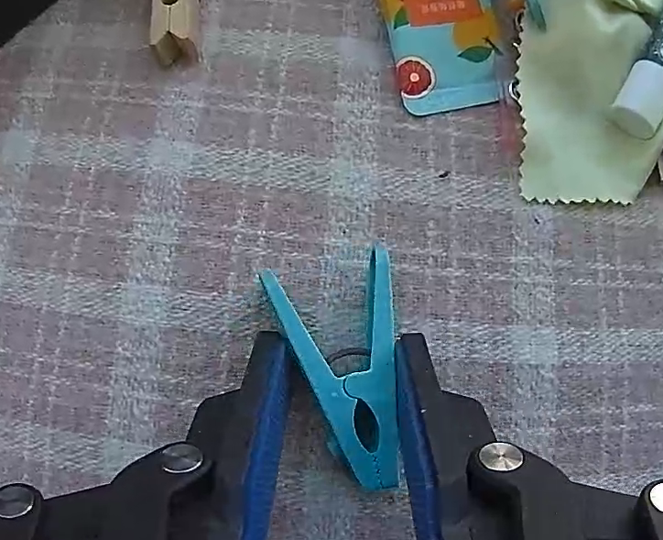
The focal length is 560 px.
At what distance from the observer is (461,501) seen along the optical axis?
7.7cm

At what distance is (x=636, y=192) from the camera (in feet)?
0.471

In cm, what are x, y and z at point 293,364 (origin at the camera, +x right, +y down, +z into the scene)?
(-0.9, 2.2, 12.9)

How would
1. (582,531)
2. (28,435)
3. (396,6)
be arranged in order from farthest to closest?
(396,6)
(28,435)
(582,531)

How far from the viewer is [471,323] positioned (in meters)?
0.135

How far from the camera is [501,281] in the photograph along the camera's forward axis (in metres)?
0.138

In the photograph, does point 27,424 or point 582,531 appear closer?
point 582,531

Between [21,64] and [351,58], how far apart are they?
0.103 m

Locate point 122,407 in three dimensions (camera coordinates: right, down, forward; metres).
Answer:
(-0.050, 0.034, 0.125)

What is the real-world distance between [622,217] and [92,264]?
5.65 inches

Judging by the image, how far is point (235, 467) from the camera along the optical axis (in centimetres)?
8.3

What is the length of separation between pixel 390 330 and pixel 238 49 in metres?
0.090

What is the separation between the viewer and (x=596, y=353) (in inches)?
5.27

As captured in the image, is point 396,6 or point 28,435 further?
point 396,6

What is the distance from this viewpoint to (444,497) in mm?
77

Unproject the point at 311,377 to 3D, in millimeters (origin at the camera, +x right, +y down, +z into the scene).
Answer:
(-4, 23, 121)

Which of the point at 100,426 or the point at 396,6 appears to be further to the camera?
the point at 396,6

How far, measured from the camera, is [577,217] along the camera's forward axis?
0.143m

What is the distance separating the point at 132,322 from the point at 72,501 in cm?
6.1

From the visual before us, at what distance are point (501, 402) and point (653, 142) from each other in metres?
0.085

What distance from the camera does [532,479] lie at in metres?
0.076

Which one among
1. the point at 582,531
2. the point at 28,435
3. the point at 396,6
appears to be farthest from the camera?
the point at 396,6

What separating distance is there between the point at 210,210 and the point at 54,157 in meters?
0.049
